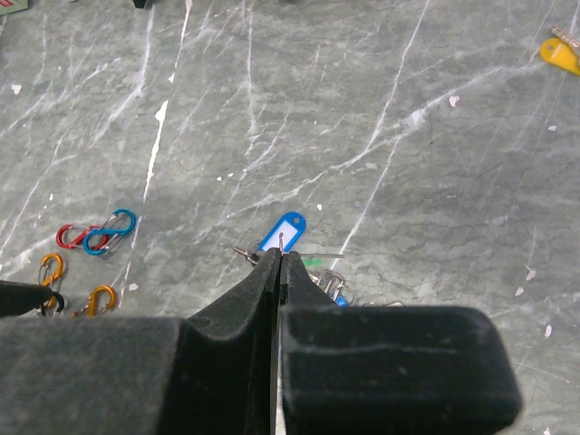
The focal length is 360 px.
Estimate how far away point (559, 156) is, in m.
0.270
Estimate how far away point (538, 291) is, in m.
0.256
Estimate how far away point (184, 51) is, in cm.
34.7
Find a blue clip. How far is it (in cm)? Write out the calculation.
Position in the image: (115, 233)
Endpoints: (86, 252), (132, 213)
Size in pixels = √((132 − 86)² + (252 − 213)²) = 60 px
Actual size ≈ 5.3 cm
Distance from the camera = focal length × actual size / size in pixels = 360 × 5.3 / 60 = 31.8 cm
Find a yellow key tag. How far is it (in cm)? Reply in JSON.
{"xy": [556, 53], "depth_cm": 28.4}
